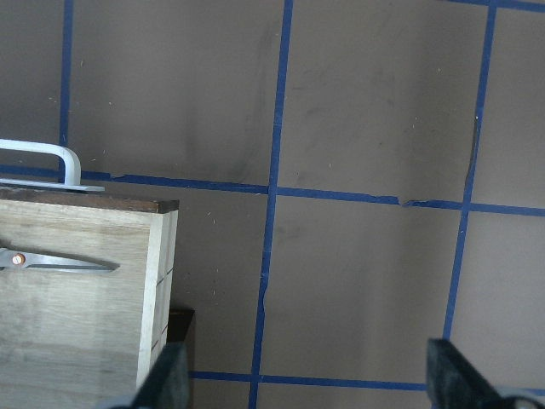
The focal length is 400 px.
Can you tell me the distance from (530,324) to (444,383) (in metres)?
0.476

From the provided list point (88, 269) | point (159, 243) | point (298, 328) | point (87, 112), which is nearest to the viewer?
point (159, 243)

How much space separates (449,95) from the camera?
465mm

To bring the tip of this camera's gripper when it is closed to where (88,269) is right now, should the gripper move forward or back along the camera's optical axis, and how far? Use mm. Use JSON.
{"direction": "forward", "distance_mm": 188}

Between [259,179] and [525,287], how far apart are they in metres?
0.365

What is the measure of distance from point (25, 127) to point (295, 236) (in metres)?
0.337

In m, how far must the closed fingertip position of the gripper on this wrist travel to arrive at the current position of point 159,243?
0.177

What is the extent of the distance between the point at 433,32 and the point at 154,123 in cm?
33.8

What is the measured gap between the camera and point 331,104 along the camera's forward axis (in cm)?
46.0

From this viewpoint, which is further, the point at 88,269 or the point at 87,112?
the point at 87,112

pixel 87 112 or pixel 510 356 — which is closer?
pixel 87 112

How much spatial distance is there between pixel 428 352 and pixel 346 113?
0.358m

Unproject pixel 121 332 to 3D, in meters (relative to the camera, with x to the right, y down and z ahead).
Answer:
(-0.137, 0.114, 0.354)

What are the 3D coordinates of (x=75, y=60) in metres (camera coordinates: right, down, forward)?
(-0.222, -0.164, 0.442)

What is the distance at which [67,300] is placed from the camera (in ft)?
1.149

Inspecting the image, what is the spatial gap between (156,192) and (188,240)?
68 millimetres

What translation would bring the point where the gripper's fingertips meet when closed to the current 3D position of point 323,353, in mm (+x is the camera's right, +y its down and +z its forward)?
(50, 128, 338)

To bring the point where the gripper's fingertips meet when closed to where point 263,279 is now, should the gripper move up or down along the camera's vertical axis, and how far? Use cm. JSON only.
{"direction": "down", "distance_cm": 3.2}

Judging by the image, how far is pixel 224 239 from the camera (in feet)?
1.559

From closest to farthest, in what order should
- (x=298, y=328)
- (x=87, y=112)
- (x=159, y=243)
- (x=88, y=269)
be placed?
1. (x=159, y=243)
2. (x=88, y=269)
3. (x=87, y=112)
4. (x=298, y=328)

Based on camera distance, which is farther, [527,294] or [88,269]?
[527,294]

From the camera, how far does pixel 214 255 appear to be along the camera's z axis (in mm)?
477

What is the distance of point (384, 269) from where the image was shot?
48.9 cm

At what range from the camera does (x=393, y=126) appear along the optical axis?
0.467 m

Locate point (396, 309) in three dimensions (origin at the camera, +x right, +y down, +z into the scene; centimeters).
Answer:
(15.4, 13.0, 49.6)

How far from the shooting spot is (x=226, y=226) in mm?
473

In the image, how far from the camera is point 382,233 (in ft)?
1.584
